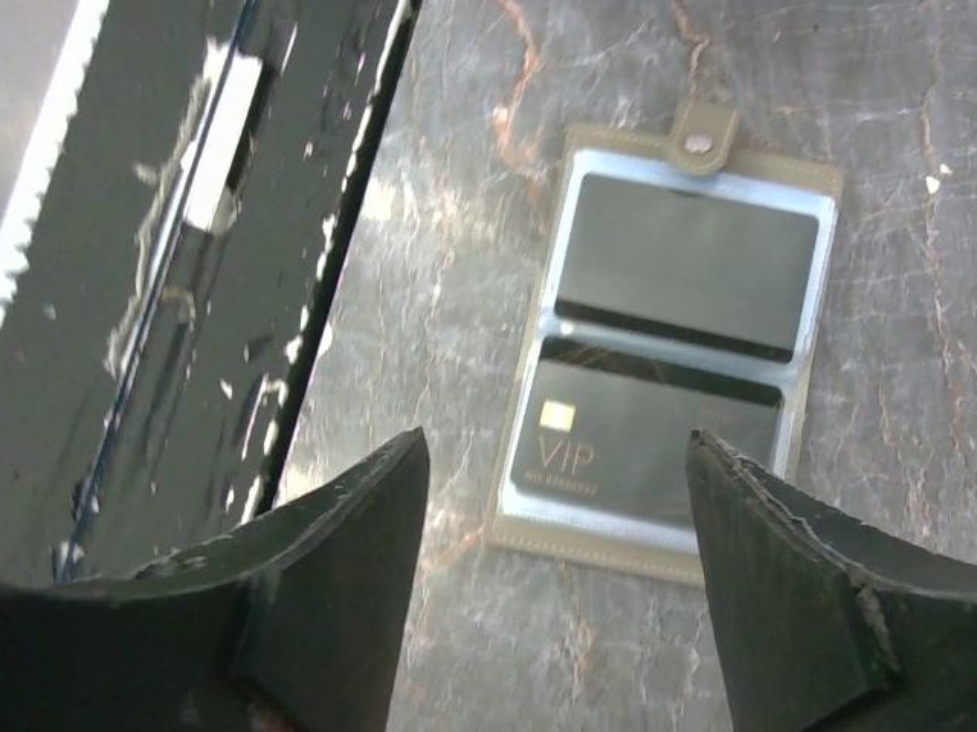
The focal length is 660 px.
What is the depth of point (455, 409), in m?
0.24
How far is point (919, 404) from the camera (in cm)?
23.8
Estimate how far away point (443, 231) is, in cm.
25.1
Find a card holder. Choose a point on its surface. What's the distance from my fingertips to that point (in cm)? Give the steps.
Where the fingertips would meet: at (556, 442), depth ~ 15.0 cm
Card holder: at (672, 324), depth ~ 23.2 cm
Forward = object depth - fingertip depth = 23.2 - 15.0 = 8.2 cm
Right of the fingertips ~ 4.0 cm
Down from the fingertips ~ -3.2 cm
Total distance = sqrt(forward**2 + right**2 + down**2) = sqrt(8.2**2 + 4.0**2 + (-3.2)**2) = 9.7 cm
